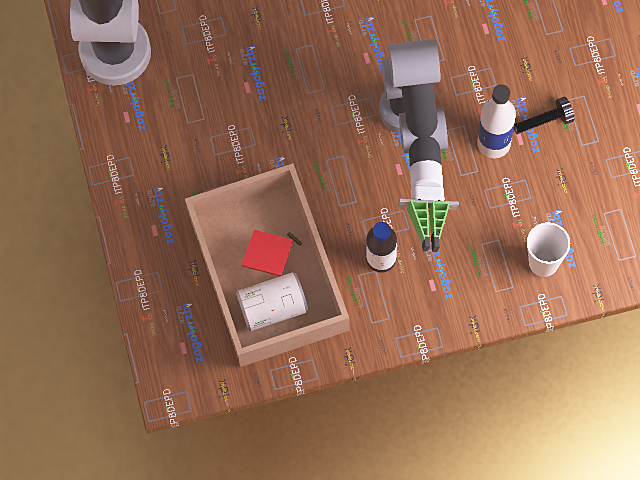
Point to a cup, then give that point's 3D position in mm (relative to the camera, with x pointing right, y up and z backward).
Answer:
(547, 248), at (399, -15, -3724)

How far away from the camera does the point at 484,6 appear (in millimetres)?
3891

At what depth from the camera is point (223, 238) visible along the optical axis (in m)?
3.75

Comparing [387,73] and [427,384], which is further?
[427,384]

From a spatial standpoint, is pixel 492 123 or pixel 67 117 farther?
pixel 67 117

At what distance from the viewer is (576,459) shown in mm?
4294

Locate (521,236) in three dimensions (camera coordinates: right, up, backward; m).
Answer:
(0.356, 0.006, -3.745)

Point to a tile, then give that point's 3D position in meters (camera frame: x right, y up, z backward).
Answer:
[267,253], at (-0.091, -0.023, -3.688)

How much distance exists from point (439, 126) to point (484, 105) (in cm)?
10.1

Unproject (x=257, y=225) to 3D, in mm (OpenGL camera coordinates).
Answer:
(-111, 26, -3760)

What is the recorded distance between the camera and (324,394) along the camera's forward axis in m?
4.35

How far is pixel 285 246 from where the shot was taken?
3693 millimetres

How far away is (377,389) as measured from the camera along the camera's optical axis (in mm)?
4351

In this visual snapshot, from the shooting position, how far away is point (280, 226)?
375.9 centimetres

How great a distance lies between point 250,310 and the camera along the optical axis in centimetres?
363.4

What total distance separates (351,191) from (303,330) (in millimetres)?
301

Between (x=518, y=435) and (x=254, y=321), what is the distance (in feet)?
2.90

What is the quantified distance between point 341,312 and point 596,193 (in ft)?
1.70
